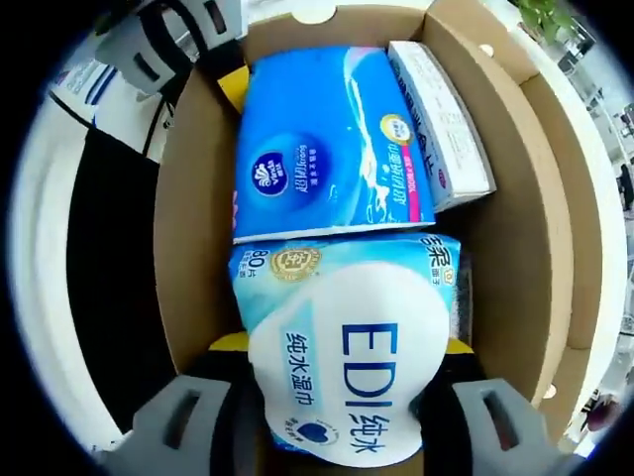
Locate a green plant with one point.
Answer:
(544, 14)

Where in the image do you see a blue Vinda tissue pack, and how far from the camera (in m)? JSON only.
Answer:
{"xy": [326, 138], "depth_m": 0.085}

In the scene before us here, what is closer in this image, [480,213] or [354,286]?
[354,286]

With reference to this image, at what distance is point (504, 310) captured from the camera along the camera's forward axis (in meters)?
0.08

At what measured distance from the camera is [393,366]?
0.06m

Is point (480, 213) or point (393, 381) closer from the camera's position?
point (393, 381)

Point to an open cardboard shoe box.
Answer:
(525,199)

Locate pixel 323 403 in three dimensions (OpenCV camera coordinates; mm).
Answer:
(-4, 62, 64)

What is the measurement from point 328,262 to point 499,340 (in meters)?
0.10

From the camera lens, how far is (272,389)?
0.223 ft

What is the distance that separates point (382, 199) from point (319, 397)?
0.08m

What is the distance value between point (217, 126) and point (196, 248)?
0.08m

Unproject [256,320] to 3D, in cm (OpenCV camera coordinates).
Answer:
(-3.1, 3.1, 7.5)

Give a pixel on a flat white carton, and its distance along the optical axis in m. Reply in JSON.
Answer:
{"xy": [440, 124], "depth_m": 0.080}

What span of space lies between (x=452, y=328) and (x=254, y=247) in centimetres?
11.8

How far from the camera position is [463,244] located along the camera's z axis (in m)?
0.11

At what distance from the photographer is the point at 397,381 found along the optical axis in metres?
0.06

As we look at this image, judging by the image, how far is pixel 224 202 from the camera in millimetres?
112

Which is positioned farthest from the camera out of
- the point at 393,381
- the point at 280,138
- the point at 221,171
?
the point at 221,171

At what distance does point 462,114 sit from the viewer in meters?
0.08

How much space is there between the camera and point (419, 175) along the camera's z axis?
8.7cm
